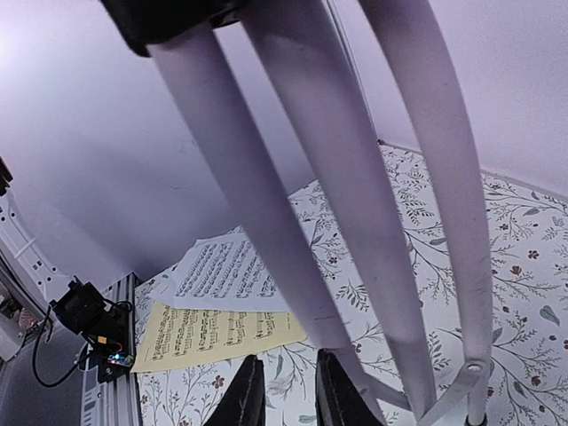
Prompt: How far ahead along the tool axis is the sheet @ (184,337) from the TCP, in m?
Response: 0.248

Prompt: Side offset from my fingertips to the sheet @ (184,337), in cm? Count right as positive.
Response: -16.2

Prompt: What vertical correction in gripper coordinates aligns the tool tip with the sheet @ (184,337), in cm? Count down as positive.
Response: 28.2

